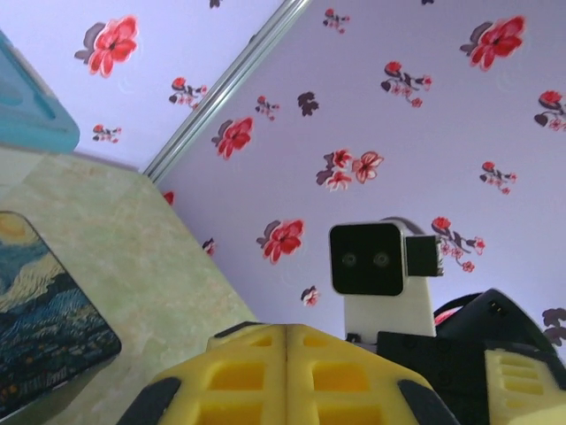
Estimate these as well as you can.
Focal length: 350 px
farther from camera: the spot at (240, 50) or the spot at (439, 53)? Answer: Between the spot at (240, 50) and the spot at (439, 53), the one lying at greater depth is the spot at (240, 50).
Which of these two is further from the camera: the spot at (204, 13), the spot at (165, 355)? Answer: Between the spot at (204, 13) and the spot at (165, 355), the object deeper in the scene is the spot at (204, 13).
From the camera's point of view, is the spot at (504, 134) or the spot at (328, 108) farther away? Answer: Seen from the camera, of the spot at (328, 108) and the spot at (504, 134) the further one is the spot at (328, 108).
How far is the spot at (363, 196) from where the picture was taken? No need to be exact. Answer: From where the picture was taken, the spot at (363, 196) is about 732 mm away.
